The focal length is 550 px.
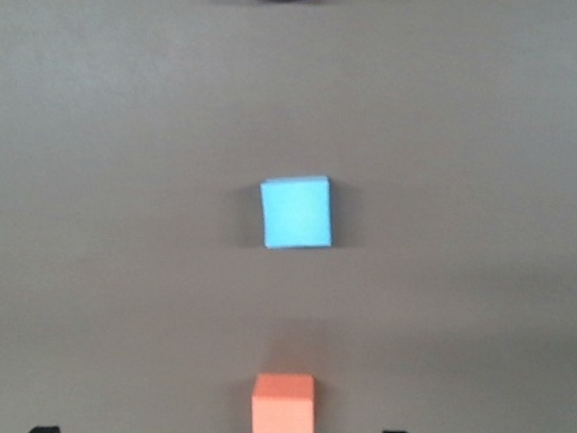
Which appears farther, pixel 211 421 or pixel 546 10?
pixel 211 421

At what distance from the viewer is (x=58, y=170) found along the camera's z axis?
571 millimetres

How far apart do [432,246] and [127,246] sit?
0.32 metres

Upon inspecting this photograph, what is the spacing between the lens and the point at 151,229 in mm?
575

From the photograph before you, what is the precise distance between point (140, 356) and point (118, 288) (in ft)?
0.27

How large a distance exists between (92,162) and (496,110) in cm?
41.0

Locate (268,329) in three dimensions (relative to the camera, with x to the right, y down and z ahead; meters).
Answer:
(-0.023, 0.123, 0.585)

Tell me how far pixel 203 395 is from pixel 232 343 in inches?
2.87

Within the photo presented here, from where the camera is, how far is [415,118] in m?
0.54

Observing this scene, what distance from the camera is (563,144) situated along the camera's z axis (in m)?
0.54

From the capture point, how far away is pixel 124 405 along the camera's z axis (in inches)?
23.94

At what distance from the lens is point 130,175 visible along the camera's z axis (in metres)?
0.57

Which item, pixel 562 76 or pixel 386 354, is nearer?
pixel 562 76

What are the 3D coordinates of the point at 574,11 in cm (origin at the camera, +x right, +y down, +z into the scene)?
(26.4, -18.9, 52.3)

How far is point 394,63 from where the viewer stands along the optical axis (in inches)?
21.17

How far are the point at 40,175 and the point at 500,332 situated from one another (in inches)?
20.22

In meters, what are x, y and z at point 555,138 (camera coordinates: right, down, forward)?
(0.257, -0.075, 0.540)

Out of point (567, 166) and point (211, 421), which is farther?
point (211, 421)

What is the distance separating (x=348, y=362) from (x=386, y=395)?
5.7 cm

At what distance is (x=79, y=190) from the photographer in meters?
0.57

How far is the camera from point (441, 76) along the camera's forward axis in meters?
0.54
